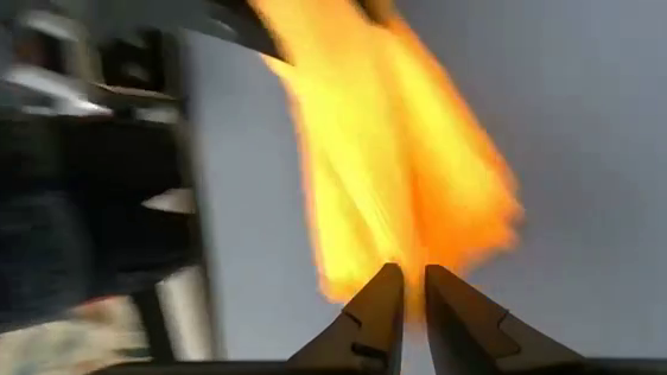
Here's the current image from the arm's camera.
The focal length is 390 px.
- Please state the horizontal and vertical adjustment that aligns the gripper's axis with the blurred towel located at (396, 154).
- Left 0.4 centimeters / up 3.0 centimeters
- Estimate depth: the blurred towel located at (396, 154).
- 12.7 centimeters
